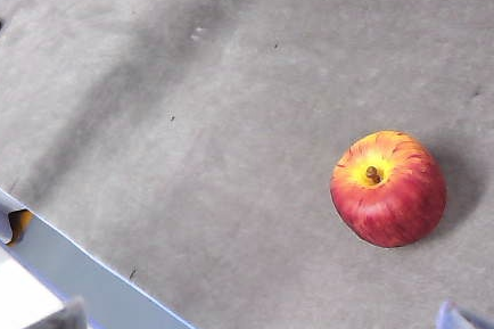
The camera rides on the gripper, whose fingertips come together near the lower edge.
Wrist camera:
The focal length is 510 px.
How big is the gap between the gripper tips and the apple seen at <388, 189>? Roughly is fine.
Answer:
It's 20 cm.
